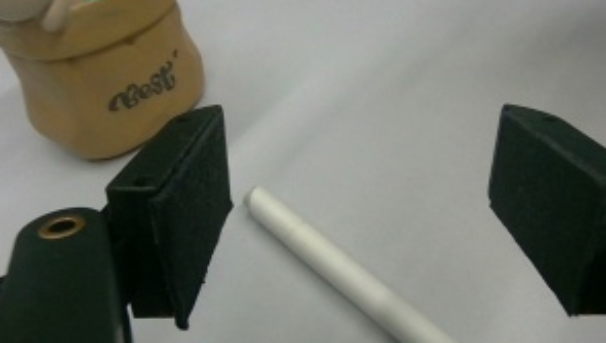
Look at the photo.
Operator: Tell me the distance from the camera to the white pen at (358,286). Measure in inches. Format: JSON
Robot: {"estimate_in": 6.6}
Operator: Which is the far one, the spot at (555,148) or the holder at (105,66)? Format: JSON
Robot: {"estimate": "holder at (105,66)"}
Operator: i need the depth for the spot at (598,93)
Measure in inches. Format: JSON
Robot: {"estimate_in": 9.0}
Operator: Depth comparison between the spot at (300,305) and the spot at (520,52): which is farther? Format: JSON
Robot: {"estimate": "spot at (520,52)"}
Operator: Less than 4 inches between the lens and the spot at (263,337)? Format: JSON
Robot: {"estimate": false}
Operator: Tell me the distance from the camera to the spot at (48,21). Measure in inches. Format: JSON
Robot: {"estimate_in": 6.5}
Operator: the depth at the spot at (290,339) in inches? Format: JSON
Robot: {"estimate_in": 6.5}
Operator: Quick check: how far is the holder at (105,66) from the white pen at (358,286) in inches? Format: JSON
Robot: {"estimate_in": 5.3}
